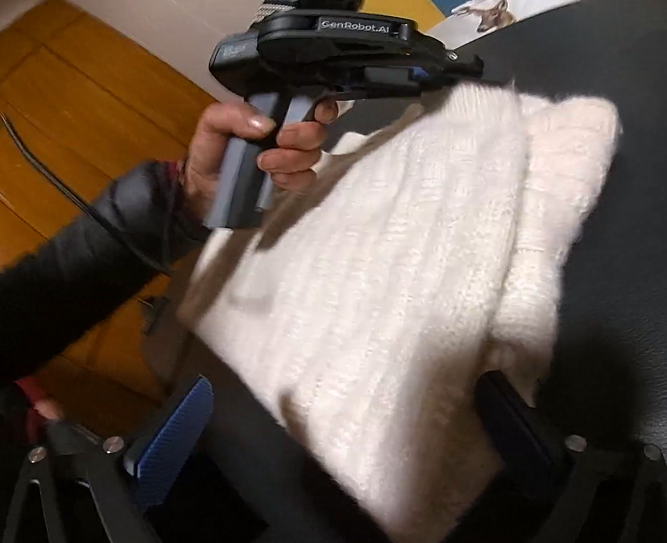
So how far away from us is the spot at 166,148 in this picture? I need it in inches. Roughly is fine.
About 54 inches.
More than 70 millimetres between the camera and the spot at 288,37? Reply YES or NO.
YES
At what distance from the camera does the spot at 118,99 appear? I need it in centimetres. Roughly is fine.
The camera is 118 centimetres from the spot at 118,99.
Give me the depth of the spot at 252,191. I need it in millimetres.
About 212 millimetres from the camera.
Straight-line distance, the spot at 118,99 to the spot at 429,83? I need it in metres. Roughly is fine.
1.71 metres or so.
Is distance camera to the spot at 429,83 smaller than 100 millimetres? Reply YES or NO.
NO
